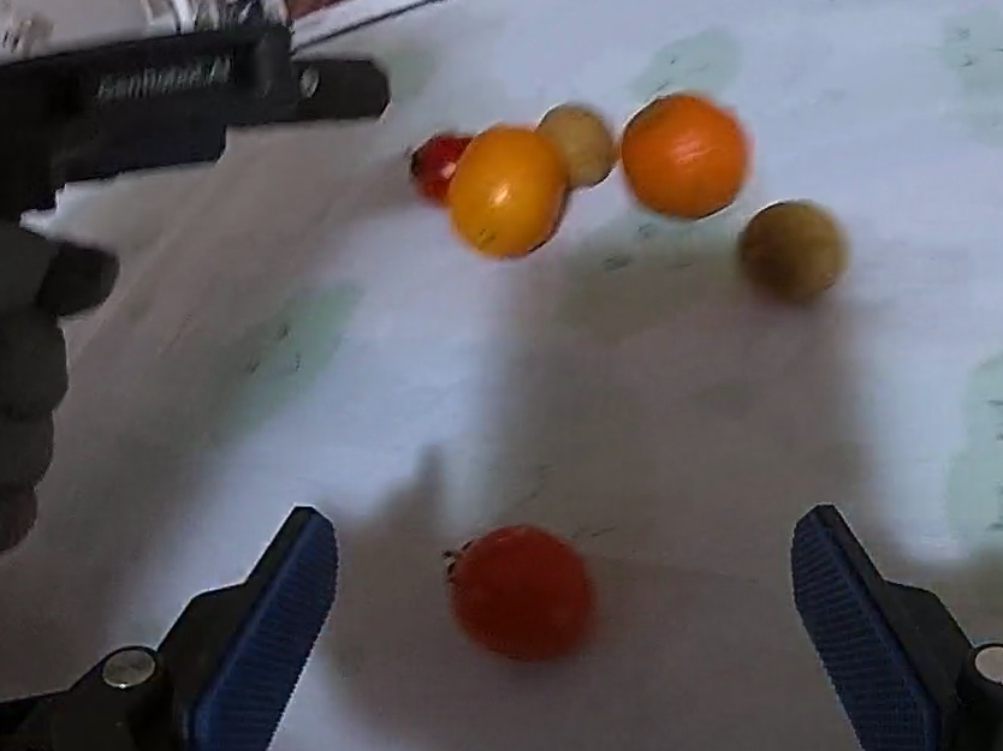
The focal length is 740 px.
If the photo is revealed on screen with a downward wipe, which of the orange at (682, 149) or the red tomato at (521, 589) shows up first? the orange
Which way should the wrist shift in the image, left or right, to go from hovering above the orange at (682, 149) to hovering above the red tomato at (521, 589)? left
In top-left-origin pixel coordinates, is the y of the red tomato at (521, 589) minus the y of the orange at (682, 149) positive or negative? positive
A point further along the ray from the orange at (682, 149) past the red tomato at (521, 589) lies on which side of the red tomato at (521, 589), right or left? left
